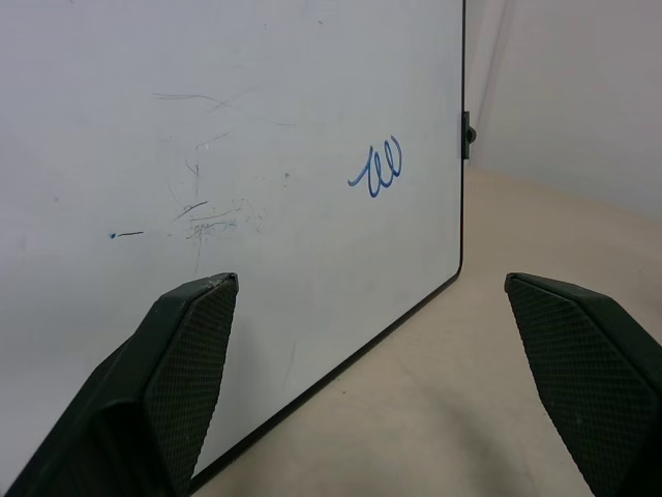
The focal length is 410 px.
Query: Depth reading at the drawings at (x=377, y=167)?
A: 34.2 cm
B: 10.5 cm
C: 19.0 cm
Result: C
Query: what is distance of the surface at (x=461, y=414) to the camera
A: 11.1 cm
B: 17.6 cm
Result: B
Query: what depth is the small dash at (x=126, y=234) at
A: 20.8 cm
B: 10.4 cm
Result: B
Query: What distance is the surface at (x=37, y=46) from the camera at?
A: 8.5 cm
B: 4.2 cm
C: 2.9 cm
D: 6.0 cm
Result: A
Query: closest to cam between the surface at (x=100, y=274) and the surface at (x=613, y=406)?
A: the surface at (x=100, y=274)
B: the surface at (x=613, y=406)
Result: B
Query: Is the surface at (x=558, y=381) set back farther from the camera than the surface at (x=118, y=392)?
A: No
B: Yes
Result: B
